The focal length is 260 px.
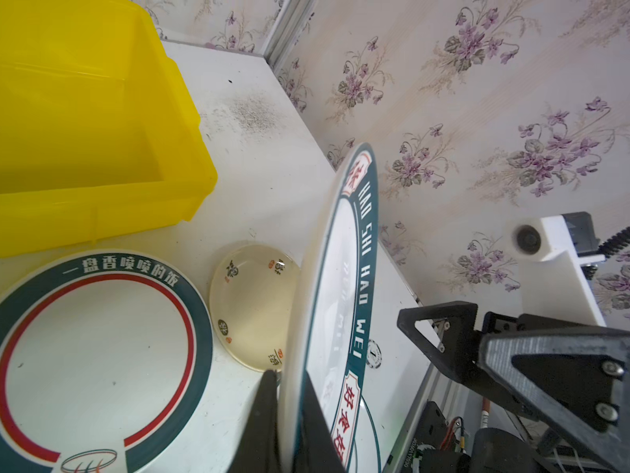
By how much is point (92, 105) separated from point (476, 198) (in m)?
0.642

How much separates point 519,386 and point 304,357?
0.142 metres

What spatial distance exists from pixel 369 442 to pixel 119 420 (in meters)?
0.303

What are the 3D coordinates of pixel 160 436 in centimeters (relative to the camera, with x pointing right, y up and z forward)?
(-13.3, -16.0, 21.4)

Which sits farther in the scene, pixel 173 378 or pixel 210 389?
pixel 210 389

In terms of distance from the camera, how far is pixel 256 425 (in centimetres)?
6.7

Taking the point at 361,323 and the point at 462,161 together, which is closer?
the point at 361,323

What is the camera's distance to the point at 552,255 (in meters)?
0.205

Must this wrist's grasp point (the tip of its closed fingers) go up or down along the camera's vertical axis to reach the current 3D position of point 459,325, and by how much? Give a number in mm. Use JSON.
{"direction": "down", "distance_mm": 24}

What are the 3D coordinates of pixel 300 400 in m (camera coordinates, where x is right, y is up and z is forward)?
(-0.004, -0.041, 0.072)

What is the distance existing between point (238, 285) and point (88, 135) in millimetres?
244

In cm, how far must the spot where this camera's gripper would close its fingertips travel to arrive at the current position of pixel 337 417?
9.9

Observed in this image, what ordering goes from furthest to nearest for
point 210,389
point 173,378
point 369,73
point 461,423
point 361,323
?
point 369,73 > point 461,423 > point 210,389 > point 173,378 > point 361,323

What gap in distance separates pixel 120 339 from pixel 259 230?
0.213 metres

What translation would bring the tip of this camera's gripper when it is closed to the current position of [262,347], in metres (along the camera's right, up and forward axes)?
(-0.055, -0.076, 0.223)

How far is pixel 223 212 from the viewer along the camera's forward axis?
363 mm

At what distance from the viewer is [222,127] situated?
431 millimetres

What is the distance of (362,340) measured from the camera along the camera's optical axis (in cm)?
21.4

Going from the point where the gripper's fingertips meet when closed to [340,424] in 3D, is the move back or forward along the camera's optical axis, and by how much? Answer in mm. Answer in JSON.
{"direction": "forward", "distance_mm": 76}

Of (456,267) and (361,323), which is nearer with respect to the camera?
(361,323)

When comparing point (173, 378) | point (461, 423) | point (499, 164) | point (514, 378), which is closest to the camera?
point (514, 378)

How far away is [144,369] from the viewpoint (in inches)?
9.09

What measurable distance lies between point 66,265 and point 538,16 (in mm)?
680

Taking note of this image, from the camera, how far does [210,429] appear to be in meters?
0.252

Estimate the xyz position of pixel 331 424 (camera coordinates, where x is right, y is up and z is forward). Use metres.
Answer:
(0.009, -0.104, 0.160)

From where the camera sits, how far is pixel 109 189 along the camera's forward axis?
7.43 inches

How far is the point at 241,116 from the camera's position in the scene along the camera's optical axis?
0.474 meters
